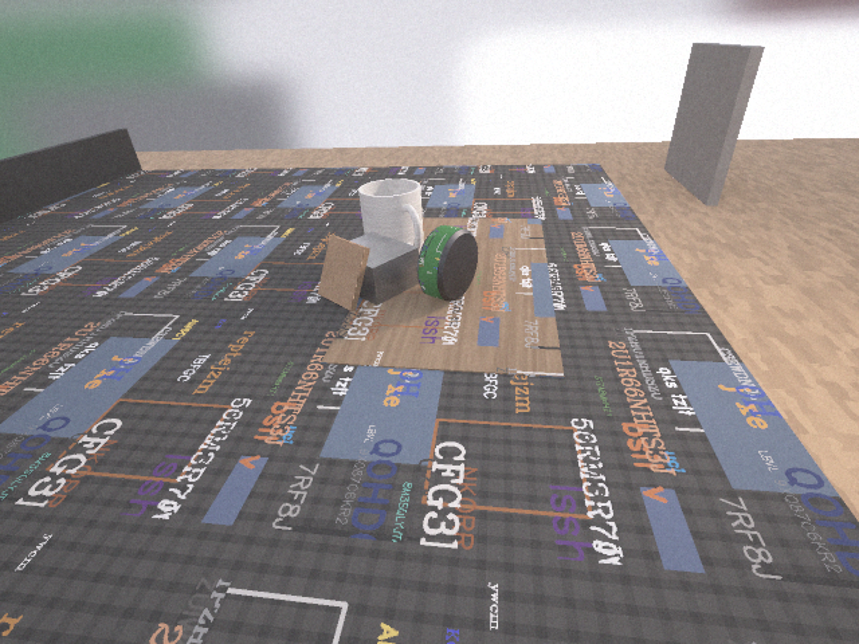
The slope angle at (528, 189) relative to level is 0°.
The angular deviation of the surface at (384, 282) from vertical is 0°.
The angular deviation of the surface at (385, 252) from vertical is 89°.
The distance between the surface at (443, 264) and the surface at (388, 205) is 15 cm.
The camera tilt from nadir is 58°.
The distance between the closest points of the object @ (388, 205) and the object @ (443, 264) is 5 cm.
